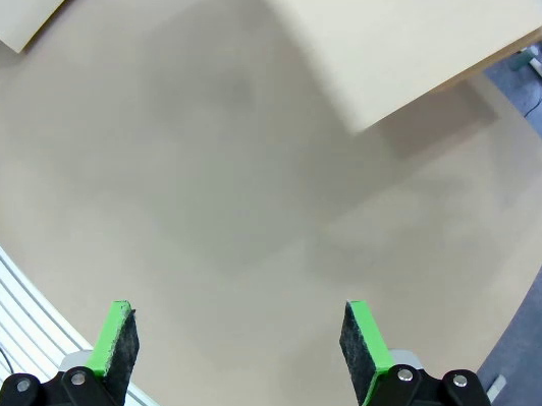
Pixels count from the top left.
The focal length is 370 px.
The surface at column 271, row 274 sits 15.3 inches from the camera.
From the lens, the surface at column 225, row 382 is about 14.6 inches away.
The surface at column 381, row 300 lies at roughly 15.5 inches from the camera.
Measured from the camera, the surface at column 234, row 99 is 15.9 inches away.
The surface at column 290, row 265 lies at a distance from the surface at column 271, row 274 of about 0.9 inches.
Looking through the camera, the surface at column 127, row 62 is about 15.8 inches away.
